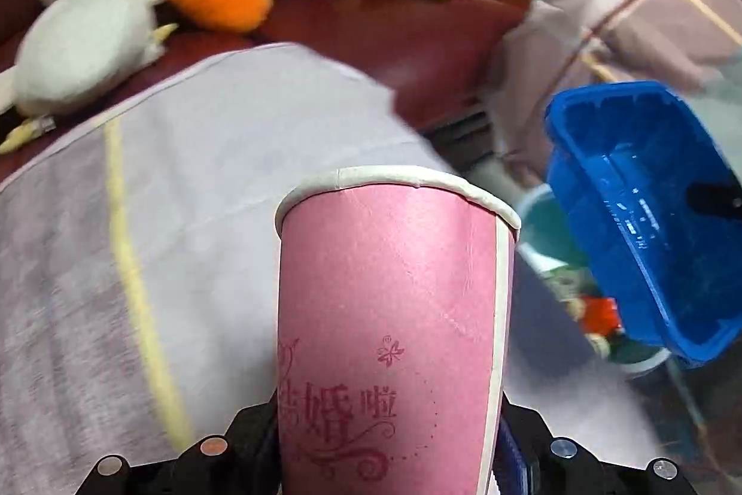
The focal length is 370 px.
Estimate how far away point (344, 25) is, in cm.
56.4
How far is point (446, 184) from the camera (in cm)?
7.7
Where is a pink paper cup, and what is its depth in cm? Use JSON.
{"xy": [395, 260], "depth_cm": 7.4}
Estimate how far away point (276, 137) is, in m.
0.289
